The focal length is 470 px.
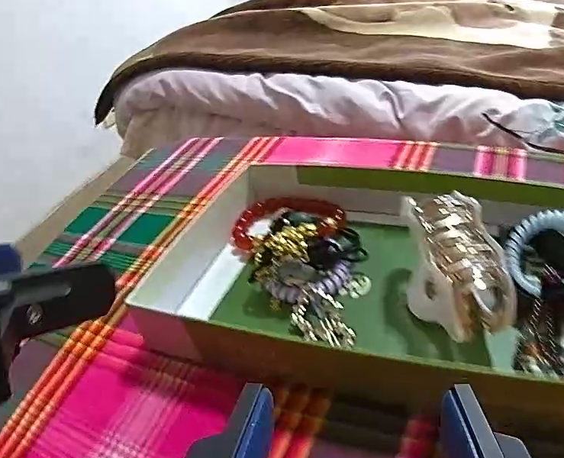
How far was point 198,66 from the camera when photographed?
78.5 cm

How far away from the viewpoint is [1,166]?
48.05 inches

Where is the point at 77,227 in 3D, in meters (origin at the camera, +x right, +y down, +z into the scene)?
(-0.181, -0.005, 0.387)

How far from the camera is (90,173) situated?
152.2 centimetres

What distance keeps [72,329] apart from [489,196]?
0.277 meters

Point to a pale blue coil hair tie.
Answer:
[549, 241]

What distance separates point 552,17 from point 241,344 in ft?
3.878

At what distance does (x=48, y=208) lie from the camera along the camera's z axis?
1.395 meters

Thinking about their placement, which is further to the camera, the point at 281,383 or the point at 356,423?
the point at 281,383

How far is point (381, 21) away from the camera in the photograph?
0.910 meters

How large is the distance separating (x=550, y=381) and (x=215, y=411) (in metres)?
0.149

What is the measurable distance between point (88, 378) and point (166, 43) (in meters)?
0.767

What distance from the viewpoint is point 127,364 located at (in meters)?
0.245

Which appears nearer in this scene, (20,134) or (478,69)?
(478,69)

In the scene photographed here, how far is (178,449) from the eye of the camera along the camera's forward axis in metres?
0.196

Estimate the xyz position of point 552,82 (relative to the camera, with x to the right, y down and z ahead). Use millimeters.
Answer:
(387, -229, 589)

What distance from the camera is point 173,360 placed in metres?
0.241

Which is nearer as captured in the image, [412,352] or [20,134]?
[412,352]
